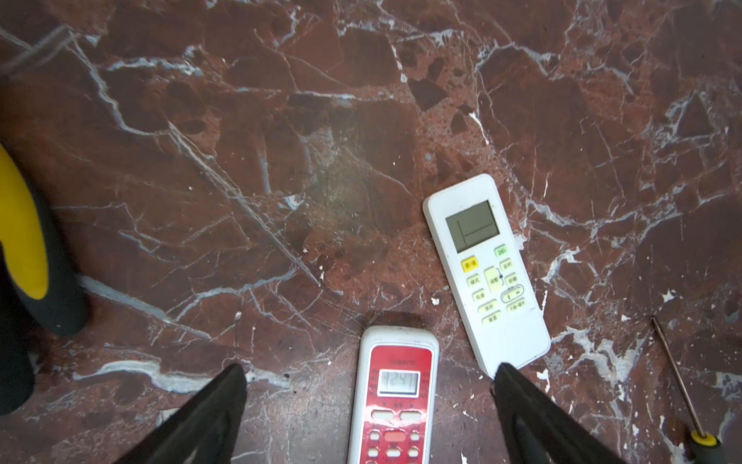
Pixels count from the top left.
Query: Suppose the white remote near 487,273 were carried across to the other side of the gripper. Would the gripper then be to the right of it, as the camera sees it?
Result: yes
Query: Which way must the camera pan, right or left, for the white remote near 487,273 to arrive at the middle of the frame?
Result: right
